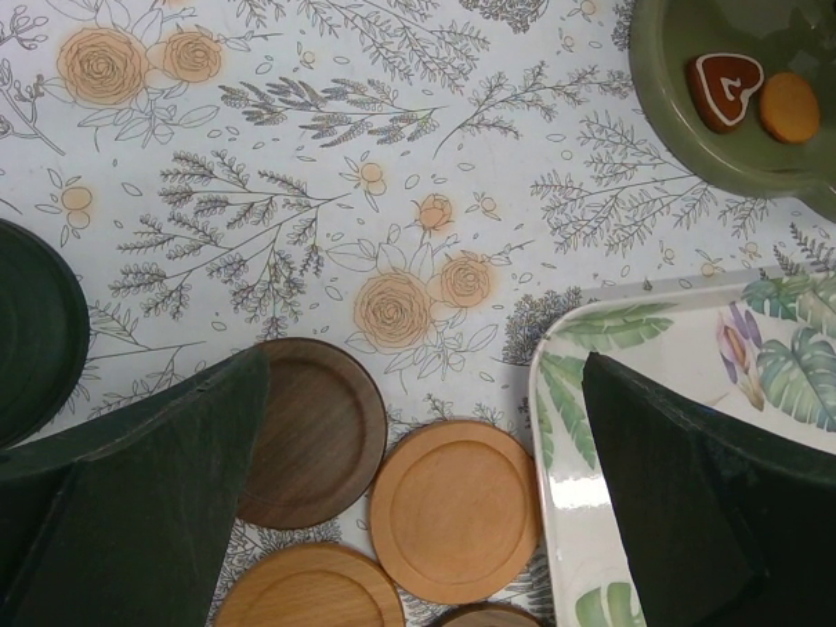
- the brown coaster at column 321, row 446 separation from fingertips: 5in
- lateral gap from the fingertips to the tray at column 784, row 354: Right: 8in
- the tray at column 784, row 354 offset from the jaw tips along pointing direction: 4in
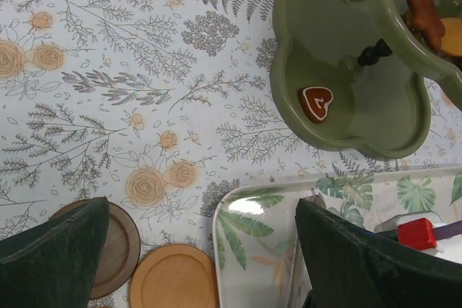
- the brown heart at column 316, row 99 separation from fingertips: 12in
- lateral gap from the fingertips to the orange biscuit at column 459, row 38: Right: 9in
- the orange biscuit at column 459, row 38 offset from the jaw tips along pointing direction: 7in
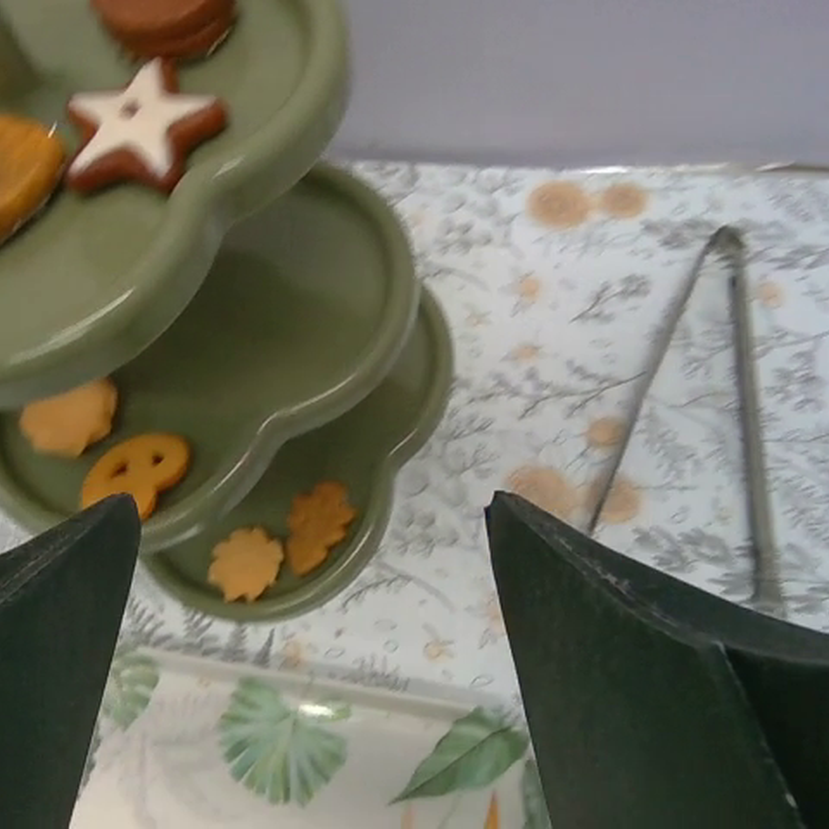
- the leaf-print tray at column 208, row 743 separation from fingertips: 11in
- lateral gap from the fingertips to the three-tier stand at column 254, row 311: Left: 1in
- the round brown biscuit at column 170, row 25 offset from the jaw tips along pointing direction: 5in
